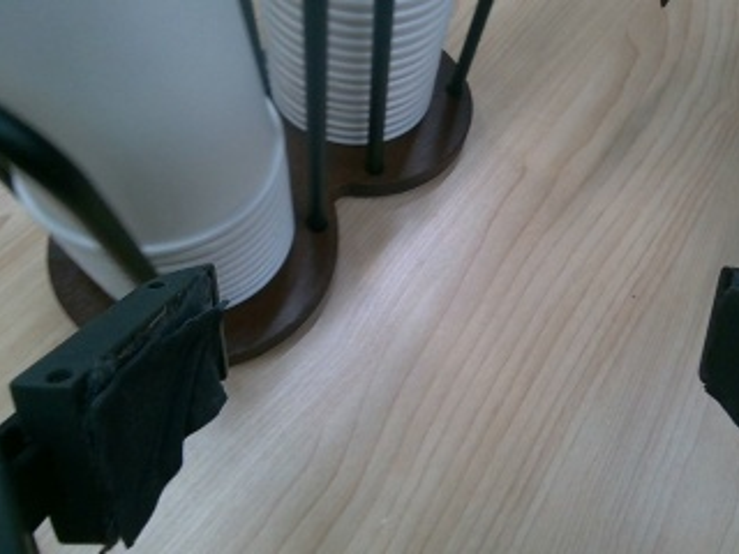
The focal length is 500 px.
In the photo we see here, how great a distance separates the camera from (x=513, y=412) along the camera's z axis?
185 mm

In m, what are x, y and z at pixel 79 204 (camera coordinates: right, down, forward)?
(-0.051, -0.013, 0.093)

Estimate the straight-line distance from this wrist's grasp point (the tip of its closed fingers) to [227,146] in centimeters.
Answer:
7.0

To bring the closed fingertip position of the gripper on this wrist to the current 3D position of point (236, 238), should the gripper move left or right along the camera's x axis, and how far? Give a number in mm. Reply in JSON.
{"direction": "left", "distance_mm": 59}

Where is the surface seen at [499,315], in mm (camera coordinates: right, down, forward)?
(54, 16, 203)

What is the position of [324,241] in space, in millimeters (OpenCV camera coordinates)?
(-17, -14, 201)

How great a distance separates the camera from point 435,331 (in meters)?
0.198

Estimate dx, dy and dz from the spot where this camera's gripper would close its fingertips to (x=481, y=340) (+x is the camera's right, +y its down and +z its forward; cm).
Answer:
(2.5, 1.9, 8.6)

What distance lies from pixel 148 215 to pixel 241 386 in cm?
7.7

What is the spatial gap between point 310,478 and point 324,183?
10.2 cm

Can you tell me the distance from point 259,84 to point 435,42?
90 millimetres

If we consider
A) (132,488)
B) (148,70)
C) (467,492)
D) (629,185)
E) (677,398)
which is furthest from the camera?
(629,185)

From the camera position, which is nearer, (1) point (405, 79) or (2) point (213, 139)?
(2) point (213, 139)

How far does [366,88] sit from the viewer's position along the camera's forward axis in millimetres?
192

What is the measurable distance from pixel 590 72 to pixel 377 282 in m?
0.185

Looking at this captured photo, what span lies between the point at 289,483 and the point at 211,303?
4.04 inches

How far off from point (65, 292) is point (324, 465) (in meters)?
0.111

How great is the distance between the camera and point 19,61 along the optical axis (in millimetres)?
94

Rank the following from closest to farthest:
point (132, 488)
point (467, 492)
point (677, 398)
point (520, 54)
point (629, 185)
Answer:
point (132, 488), point (467, 492), point (677, 398), point (629, 185), point (520, 54)

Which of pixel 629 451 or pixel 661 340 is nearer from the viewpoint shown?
pixel 629 451

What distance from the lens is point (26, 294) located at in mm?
195

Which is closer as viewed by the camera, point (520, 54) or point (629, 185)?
point (629, 185)

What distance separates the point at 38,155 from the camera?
0.080 meters

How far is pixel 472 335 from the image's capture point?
198 mm

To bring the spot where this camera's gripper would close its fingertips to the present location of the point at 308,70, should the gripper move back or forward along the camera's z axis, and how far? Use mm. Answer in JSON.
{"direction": "forward", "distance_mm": 24}

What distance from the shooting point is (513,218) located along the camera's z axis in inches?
8.90

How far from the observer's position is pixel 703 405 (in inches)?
7.52
